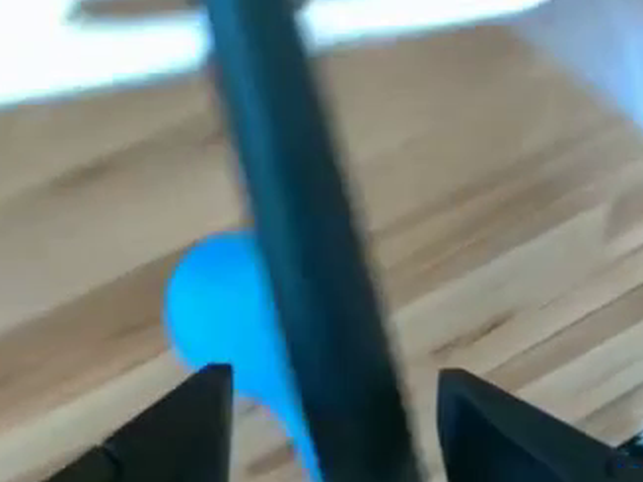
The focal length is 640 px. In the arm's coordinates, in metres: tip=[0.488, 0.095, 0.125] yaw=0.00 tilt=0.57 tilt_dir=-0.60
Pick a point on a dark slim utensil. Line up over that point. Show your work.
Dark slim utensil: pixel (300, 267)
Where the gripper would land: (333, 404)
Error right in the picture ≈ -0.008 m
Error up in the picture ≈ 0.032 m
Picture right, in the arm's axes = (cos(yaw), sin(yaw)) = (cos(0.00), sin(0.00)) = (1.000, 0.000)
Picture up, in the arm's axes = (-sin(yaw), cos(yaw)) = (0.000, 1.000)
Move = error right × picture right + error up × picture up = -0.008 × (1.000, 0.000) + 0.032 × (0.000, 1.000) = (-0.008, 0.032) m
New position = tip + move = (0.488, 0.095) + (-0.008, 0.032) = (0.480, 0.127) m
Distance to move = √((-0.008)² + 0.032²) = 0.033 m
Lined up already (within 0.02 m)? 0.033 ≥ 0.02, so no
